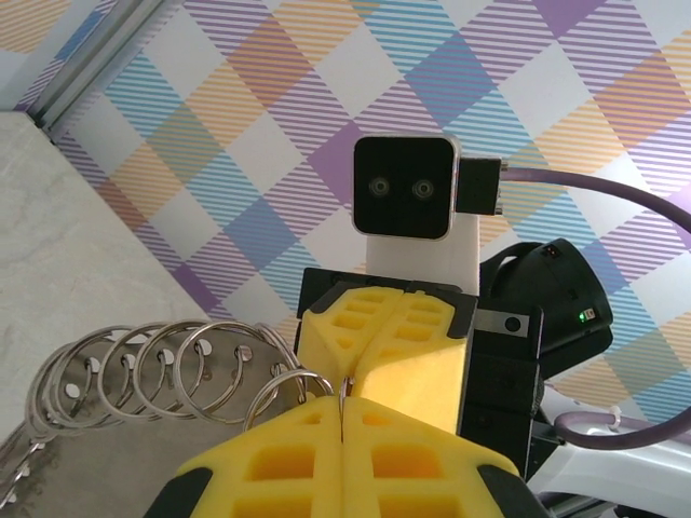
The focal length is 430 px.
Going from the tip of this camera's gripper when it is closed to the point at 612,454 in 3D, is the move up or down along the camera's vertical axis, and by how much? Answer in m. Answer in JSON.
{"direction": "down", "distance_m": 0.091}

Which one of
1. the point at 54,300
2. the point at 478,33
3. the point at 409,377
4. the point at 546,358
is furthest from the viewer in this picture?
the point at 478,33

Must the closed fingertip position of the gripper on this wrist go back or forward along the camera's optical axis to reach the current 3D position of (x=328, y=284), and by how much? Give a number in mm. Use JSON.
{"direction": "forward", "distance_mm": 91}

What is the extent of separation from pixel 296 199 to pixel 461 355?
21.61 inches

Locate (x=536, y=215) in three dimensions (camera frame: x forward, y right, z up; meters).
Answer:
(0.607, 0.283, 0.065)

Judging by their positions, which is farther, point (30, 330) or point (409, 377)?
point (30, 330)

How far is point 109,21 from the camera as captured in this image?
55.8 cm

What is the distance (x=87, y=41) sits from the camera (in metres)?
0.568

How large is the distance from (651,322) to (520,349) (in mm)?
620

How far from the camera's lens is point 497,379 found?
16.3cm

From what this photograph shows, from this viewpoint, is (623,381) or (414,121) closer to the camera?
(414,121)

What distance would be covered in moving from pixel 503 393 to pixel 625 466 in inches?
7.53

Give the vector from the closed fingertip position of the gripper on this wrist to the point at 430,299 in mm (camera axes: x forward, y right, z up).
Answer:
(55, 31, 22)

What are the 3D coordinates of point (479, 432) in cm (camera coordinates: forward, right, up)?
(15.8, 5.3, -6.4)

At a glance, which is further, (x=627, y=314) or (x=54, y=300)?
(x=627, y=314)

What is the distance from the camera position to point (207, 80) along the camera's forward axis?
0.602 m

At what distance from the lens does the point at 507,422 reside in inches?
6.14

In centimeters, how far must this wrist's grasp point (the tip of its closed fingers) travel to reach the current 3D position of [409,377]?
2.1

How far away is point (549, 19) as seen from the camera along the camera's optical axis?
529mm

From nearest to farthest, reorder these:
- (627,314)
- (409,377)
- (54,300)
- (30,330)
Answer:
(409,377) < (30,330) < (54,300) < (627,314)

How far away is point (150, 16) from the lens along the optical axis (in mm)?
568

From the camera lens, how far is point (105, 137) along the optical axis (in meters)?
0.644

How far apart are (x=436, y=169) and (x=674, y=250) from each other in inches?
24.36

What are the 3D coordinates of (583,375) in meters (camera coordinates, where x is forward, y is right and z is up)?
(0.676, 0.392, -0.184)

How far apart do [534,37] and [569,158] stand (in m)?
0.164

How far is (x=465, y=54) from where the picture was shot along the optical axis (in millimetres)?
553
